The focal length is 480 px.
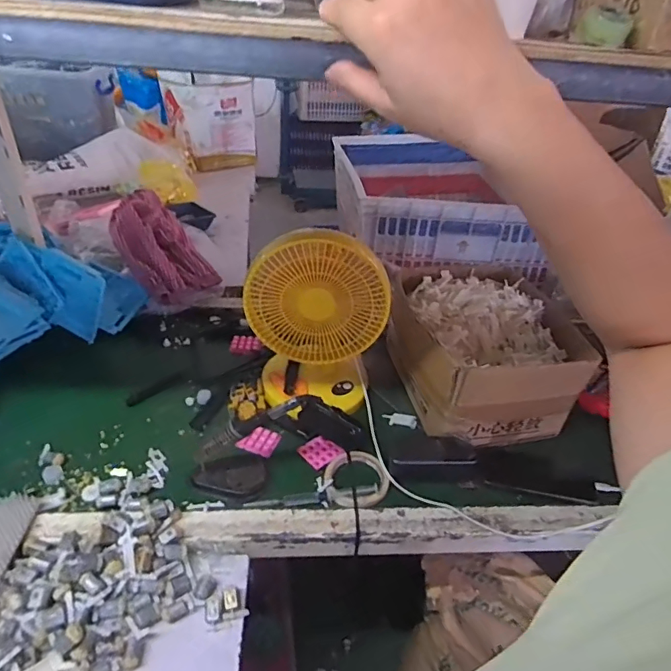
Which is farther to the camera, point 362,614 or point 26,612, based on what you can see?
point 362,614

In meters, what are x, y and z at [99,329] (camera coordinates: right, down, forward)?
(-0.473, -0.013, 0.973)

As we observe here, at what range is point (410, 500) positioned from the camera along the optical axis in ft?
2.34

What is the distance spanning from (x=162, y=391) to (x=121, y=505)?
0.800ft

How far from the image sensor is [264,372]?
905 mm

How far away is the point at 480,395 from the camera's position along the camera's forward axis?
740 millimetres

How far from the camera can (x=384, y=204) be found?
4.215 ft

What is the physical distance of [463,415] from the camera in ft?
2.48

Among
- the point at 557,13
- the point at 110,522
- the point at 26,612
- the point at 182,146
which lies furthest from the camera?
the point at 182,146

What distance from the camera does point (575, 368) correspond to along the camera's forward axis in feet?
2.54

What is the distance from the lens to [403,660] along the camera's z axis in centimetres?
115.9

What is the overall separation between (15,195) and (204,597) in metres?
0.80

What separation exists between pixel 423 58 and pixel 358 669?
1289mm

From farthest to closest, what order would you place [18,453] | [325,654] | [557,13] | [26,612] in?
1. [325,654]
2. [18,453]
3. [26,612]
4. [557,13]

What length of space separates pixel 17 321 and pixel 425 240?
3.276ft

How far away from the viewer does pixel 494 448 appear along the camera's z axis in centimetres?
83.8

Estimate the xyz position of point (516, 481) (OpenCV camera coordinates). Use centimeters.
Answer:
(31.5, 25.3, 84.1)

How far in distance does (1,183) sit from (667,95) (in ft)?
3.36

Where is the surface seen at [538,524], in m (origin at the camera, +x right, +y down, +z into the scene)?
(0.288, 0.267, 0.686)

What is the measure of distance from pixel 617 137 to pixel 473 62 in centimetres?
133.5

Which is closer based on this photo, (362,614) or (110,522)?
(110,522)

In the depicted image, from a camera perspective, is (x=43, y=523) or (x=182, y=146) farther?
(x=182, y=146)

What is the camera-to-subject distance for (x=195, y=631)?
0.56 meters
